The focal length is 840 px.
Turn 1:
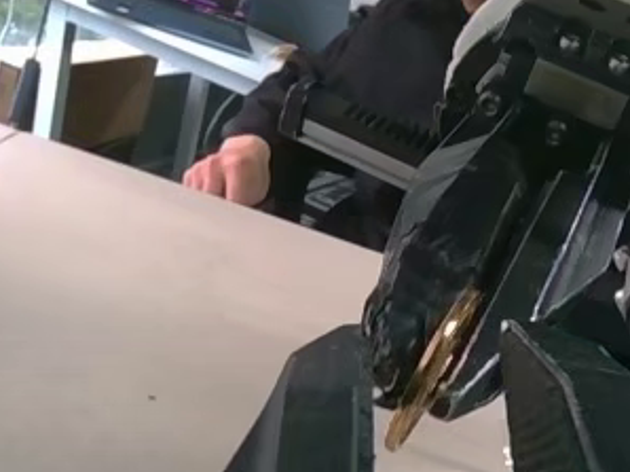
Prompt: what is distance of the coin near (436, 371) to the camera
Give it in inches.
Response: About 4.5 inches

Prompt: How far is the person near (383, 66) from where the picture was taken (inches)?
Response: About 38.7 inches

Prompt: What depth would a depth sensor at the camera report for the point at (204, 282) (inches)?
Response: About 19.9 inches

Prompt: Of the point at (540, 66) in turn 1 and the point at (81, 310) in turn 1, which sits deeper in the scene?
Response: The point at (81, 310) in turn 1

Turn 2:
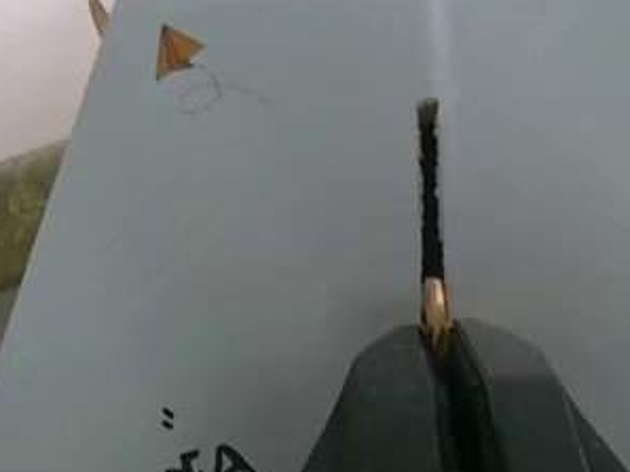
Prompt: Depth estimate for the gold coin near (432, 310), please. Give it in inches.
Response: About 4.1 inches

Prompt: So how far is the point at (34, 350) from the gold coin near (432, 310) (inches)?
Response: About 2.2 inches

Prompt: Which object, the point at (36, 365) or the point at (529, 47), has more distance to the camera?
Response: The point at (529, 47)

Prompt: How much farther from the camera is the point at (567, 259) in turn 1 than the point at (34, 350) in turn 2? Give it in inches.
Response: 1.1 inches

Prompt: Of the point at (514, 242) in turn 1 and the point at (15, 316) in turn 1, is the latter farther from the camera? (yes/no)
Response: Yes

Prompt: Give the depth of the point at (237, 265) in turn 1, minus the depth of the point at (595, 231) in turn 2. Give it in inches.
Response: 16.8 inches

